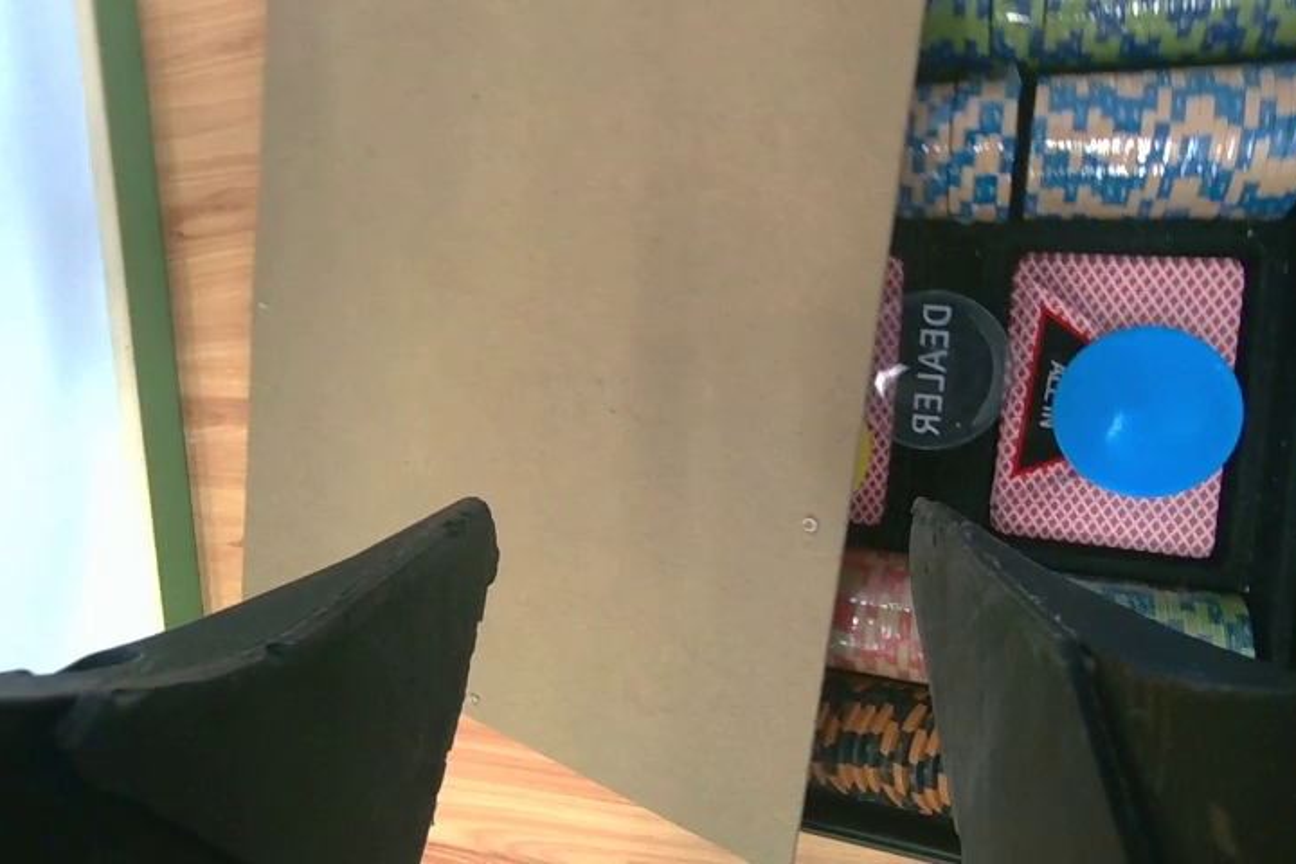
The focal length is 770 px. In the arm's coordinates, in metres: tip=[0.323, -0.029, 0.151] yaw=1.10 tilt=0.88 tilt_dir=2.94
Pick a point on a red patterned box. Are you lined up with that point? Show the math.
Red patterned box: pixel (1082, 296)
Where the gripper would land if lowered vertically: (791, 478)
Error right in the picture ≈ 0.082 m
Error up in the picture ≈ 0.054 m
Picture right, in the arm's axes = (cos(yaw), sin(yaw)) = (cos(1.10), sin(1.10)) = (0.454, 0.891)
Picture up, in the arm's axes = (-sin(yaw), cos(yaw)) = (-0.891, 0.454)
Move = error right · picture right + error up · picture up = 0.082 · (0.454, 0.891) + 0.054 · (-0.891, 0.454) = (-0.011, 0.098) m
Goal = tip + move = (0.323, -0.029) + (-0.011, 0.098) = (0.312, 0.069) m
Distance to move = √((-0.011)² + 0.098²) = 0.099 m
Lined up (within 0.02 m)? 0.099 ≥ 0.02, so no
